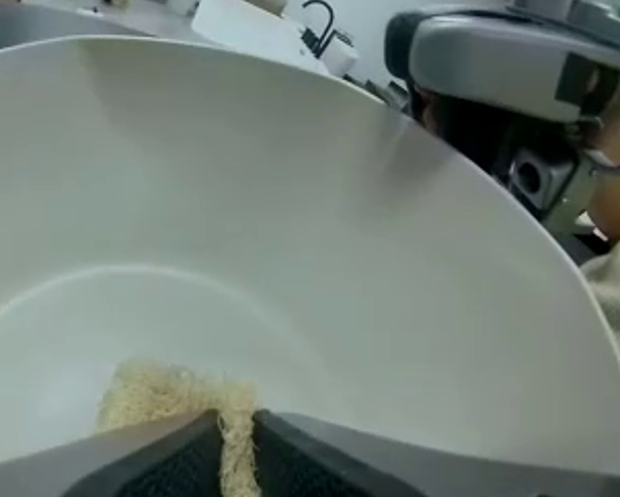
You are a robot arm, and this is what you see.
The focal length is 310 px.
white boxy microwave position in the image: not visible
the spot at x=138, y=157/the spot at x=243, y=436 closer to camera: spot at x=243, y=436
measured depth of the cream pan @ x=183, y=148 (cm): 13
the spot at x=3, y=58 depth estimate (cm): 7
